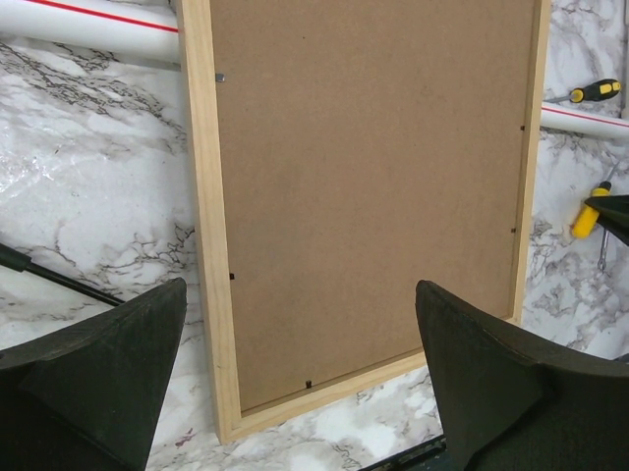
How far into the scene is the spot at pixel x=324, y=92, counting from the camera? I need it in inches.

Close to 10.3 in.

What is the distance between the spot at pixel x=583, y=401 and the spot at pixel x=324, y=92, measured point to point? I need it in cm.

24.3 cm or so.

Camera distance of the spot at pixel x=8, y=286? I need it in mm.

Looks like 206 mm.

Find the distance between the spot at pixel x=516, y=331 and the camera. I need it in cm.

9.5 cm.

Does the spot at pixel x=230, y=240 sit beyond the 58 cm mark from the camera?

No.

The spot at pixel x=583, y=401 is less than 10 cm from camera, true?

Yes.

